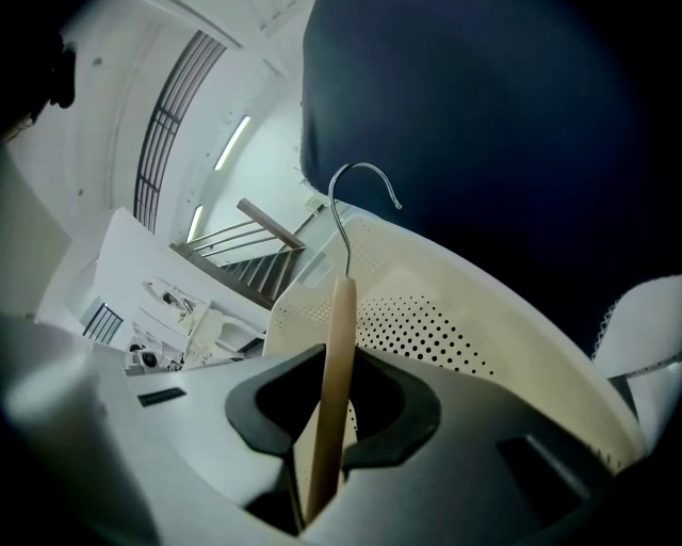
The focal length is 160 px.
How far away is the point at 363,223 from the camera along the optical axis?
234mm

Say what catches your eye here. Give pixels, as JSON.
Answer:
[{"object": "basket wall", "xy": [501, 331]}, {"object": "wooden hanger", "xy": [335, 352]}]

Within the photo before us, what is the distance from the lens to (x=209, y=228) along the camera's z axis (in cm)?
363.5

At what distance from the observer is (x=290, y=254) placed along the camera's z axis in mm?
2652

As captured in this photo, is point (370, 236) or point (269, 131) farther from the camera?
point (269, 131)

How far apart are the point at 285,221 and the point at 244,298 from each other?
8.959 ft

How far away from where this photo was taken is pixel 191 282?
1.201 meters

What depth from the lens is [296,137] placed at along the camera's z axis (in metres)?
2.592

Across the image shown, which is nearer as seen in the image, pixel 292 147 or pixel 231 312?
pixel 231 312

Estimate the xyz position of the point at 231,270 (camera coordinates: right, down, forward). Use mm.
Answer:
(-2043, 39, 2745)

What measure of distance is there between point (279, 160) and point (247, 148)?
759mm

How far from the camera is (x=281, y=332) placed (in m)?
0.286

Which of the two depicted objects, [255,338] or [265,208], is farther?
[265,208]

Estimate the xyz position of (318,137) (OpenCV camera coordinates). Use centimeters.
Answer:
(-3.0, -18.9, 19.3)

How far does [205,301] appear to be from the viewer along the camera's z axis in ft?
4.339

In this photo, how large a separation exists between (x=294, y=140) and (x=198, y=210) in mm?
2639

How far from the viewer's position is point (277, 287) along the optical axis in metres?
2.115

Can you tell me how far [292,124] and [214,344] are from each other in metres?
3.706
